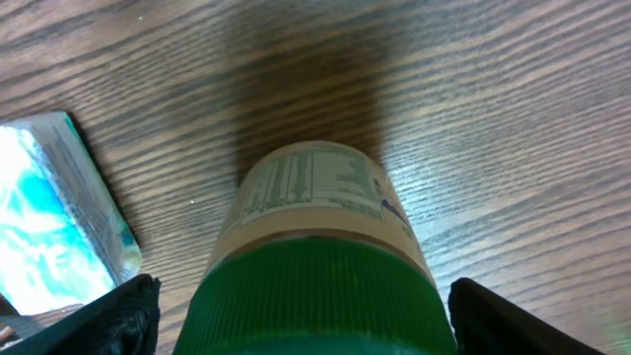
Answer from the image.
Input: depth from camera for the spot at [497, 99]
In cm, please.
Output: The z-distance from the camera to the spot at [497, 99] is 12 centimeters.
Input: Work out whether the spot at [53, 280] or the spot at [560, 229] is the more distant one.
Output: Between the spot at [53, 280] and the spot at [560, 229], the object deeper in the scene is the spot at [560, 229].
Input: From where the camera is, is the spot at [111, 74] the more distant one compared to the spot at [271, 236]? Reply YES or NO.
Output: YES
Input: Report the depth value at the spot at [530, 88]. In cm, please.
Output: The distance from the camera to the spot at [530, 88] is 12 centimeters.
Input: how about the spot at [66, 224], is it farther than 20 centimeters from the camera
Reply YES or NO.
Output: NO
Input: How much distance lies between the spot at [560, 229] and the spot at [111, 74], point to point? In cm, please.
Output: The 3D distance between the spot at [560, 229] and the spot at [111, 74] comes to 20 centimeters.
